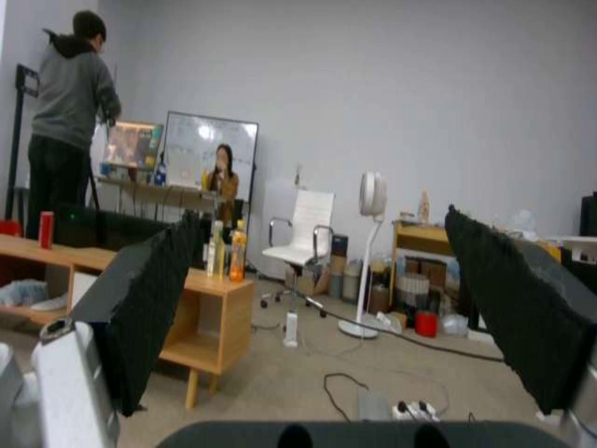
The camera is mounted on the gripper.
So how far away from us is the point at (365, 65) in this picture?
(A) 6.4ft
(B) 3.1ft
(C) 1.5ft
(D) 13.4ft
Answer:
D
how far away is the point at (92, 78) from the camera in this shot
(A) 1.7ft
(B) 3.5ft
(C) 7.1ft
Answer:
C
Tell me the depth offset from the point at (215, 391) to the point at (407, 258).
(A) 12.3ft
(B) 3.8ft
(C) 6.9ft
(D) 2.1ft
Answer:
C
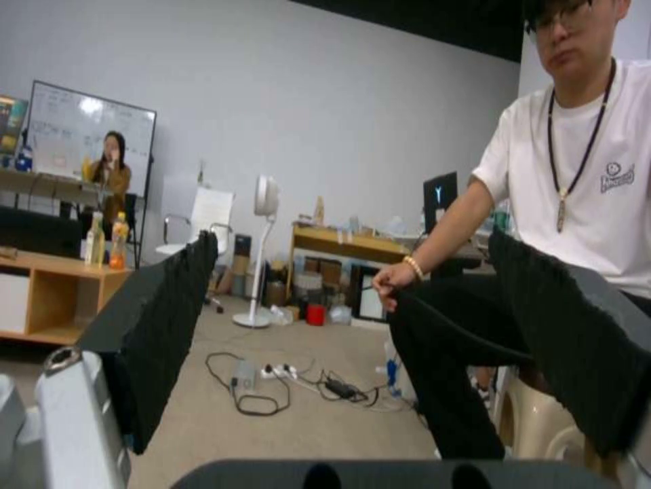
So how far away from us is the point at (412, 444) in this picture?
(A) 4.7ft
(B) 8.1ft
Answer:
A
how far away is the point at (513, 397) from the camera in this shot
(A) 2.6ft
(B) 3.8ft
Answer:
A
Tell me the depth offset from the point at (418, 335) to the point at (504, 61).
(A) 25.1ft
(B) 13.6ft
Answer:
B
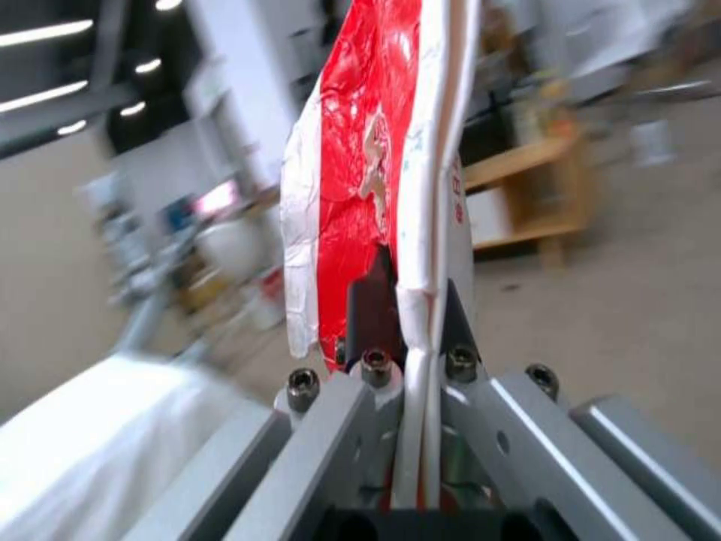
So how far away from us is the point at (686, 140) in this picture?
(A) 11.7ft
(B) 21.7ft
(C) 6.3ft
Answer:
C
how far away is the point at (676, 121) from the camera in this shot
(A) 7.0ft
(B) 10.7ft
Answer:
A
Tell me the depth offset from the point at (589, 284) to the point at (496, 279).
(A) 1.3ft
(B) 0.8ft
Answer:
A
